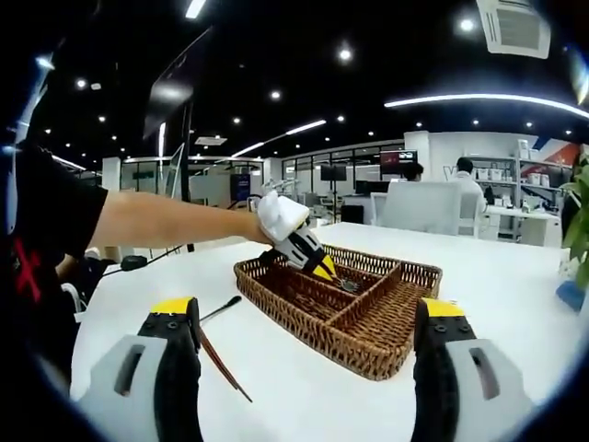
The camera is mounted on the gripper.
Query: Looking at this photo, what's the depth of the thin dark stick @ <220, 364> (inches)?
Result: About 6.6 in.
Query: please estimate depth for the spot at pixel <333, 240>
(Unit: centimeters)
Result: It's 75.5 cm away.
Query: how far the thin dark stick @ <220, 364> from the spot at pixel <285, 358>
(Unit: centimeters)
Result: Best guess: 8.2 cm.
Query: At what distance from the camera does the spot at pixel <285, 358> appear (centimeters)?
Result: The camera is 19.1 cm from the spot at pixel <285, 358>.
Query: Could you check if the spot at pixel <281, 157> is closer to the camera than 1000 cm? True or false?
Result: True
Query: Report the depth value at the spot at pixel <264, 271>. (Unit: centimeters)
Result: I'd say 42.3 cm.
